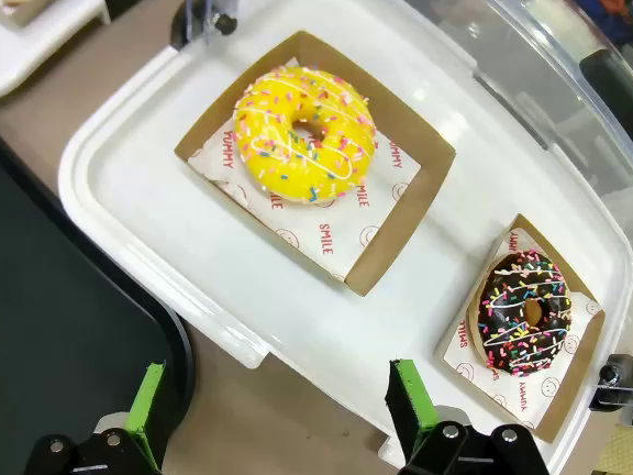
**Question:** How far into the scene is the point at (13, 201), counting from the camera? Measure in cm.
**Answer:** approximately 22.0 centimetres

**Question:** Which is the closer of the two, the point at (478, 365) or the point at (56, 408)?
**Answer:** the point at (56, 408)

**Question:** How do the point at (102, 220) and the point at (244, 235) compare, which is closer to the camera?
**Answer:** the point at (102, 220)

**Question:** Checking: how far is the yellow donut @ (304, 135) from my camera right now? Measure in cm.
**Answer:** approximately 25.5 centimetres

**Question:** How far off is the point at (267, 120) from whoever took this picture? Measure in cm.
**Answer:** approximately 22.9 centimetres

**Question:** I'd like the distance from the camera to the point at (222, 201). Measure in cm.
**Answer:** approximately 24.7 centimetres

